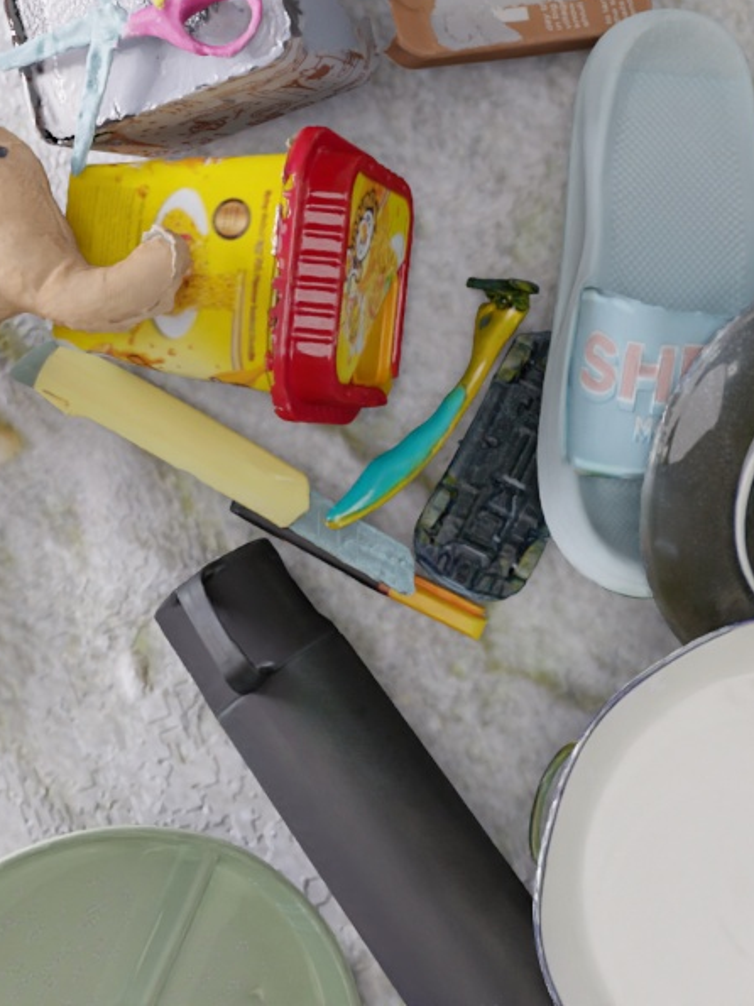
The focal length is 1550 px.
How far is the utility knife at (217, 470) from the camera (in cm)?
66.8
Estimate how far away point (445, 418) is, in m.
0.64
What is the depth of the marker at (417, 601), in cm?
67.9
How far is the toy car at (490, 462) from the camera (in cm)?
66.8
